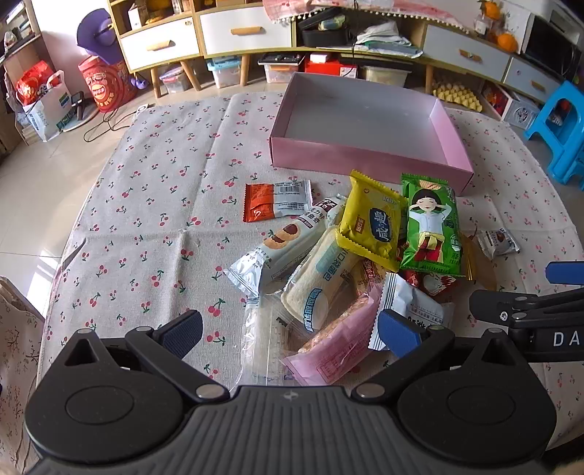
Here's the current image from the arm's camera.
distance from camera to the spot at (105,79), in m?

Roughly 0.938 m from the viewpoint.

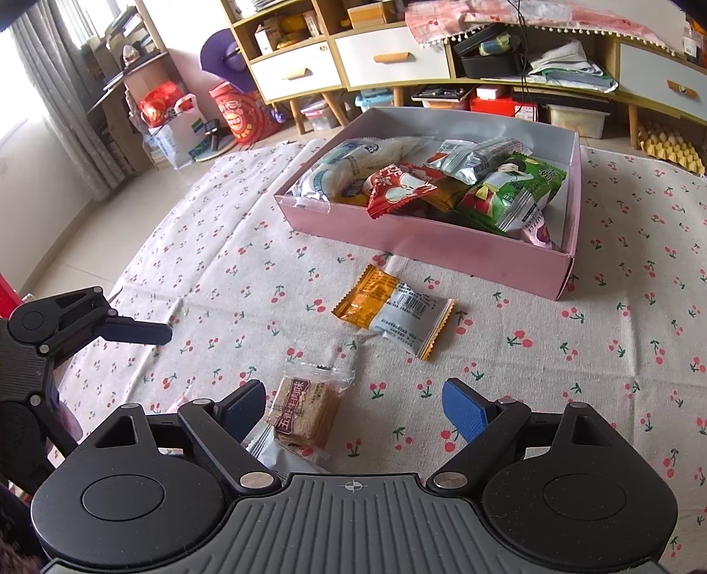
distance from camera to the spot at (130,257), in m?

Roughly 1.201 m from the viewpoint.

